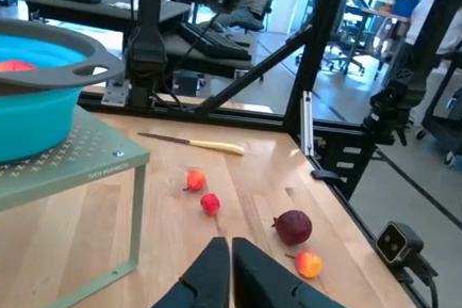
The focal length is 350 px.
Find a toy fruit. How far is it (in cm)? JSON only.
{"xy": [293, 226], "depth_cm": 46.3}
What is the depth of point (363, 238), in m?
0.521
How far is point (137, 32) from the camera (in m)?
0.696
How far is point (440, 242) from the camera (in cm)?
218.7
